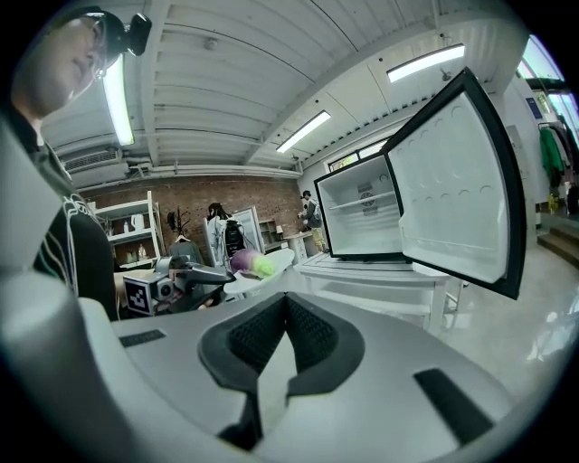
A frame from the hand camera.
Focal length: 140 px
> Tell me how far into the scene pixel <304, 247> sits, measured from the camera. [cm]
360
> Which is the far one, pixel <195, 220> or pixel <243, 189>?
pixel <243, 189>
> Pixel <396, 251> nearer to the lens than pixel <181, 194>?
Yep.
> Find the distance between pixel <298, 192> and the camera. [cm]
456
